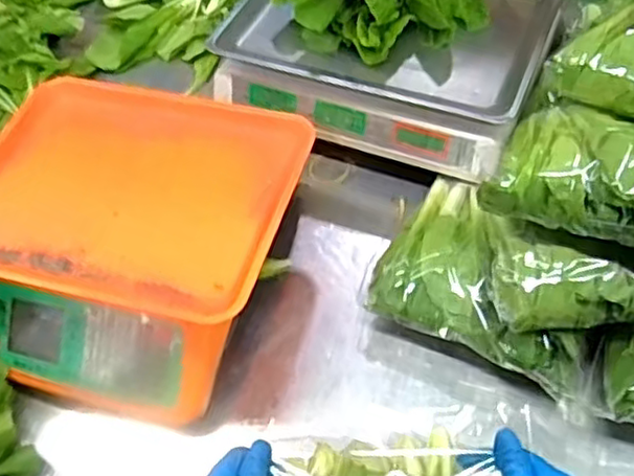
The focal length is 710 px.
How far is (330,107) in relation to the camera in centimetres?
75.5

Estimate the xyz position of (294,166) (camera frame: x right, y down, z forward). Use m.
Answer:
(-0.021, -0.066, 0.655)

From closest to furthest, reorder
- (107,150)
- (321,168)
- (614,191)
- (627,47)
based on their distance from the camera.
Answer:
(614,191)
(627,47)
(107,150)
(321,168)

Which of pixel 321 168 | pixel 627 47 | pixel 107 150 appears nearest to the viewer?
pixel 627 47

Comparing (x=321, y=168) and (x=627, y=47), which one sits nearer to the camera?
(x=627, y=47)

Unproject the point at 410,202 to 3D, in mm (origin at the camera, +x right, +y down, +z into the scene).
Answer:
(101, -39, 762)

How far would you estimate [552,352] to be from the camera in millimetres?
592

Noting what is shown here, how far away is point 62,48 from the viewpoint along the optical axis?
991 millimetres

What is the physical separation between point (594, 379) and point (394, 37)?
38.7 centimetres

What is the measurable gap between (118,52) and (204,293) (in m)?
0.48

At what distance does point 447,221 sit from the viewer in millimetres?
668

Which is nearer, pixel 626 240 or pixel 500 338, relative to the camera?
pixel 626 240

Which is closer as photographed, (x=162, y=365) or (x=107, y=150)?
(x=162, y=365)

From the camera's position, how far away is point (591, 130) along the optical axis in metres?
0.57

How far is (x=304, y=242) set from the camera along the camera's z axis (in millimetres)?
753

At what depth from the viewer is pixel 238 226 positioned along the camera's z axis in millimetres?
627

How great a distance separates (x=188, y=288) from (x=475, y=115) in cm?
31.8

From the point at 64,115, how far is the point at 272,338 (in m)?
0.30

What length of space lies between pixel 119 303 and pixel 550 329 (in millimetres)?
353

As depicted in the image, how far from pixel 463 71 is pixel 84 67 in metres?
0.49

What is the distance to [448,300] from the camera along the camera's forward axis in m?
0.62

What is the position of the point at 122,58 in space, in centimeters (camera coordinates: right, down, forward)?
(-25.4, -23.6, 93.4)

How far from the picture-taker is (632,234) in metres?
0.52
